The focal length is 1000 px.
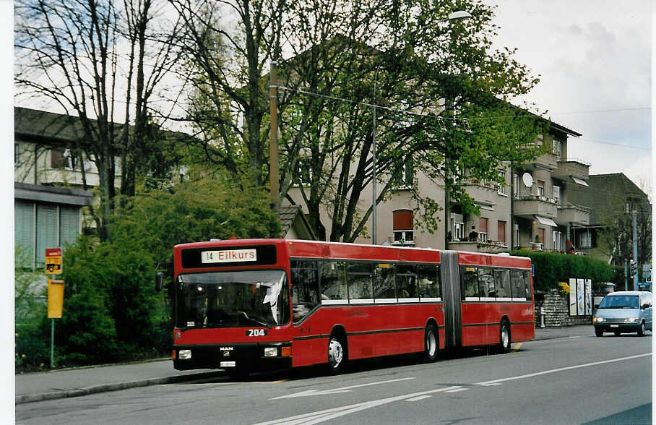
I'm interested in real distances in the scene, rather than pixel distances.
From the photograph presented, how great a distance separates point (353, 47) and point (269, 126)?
13.2 feet

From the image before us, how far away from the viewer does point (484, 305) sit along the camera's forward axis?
2716 centimetres

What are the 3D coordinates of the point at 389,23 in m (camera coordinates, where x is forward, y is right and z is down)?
(35.16, 2.17, -6.64)

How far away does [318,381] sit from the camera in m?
18.2

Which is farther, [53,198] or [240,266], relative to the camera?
[53,198]

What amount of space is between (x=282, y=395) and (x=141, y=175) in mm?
16978

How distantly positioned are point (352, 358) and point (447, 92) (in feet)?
56.7

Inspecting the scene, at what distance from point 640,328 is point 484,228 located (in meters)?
19.3

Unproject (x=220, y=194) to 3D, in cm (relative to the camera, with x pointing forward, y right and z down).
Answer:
(2658, -285, -47)

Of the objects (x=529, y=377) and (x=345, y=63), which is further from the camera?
(x=345, y=63)

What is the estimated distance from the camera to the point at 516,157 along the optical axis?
35531mm

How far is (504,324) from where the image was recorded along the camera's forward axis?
93.7ft

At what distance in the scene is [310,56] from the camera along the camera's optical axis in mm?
34188

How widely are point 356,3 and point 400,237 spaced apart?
23703 mm

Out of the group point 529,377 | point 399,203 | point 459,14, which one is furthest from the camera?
point 399,203

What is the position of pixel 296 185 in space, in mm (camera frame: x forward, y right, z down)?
(44281, -1392, -1200)

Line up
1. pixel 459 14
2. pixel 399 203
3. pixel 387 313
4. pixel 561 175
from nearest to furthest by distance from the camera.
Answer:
1. pixel 387 313
2. pixel 459 14
3. pixel 399 203
4. pixel 561 175

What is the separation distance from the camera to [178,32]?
3128cm

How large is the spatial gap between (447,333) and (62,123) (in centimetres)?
1454

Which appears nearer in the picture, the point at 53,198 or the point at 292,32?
the point at 53,198

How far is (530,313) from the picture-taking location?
3061cm

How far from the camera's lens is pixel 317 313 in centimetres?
1906

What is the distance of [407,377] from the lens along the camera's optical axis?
1864cm
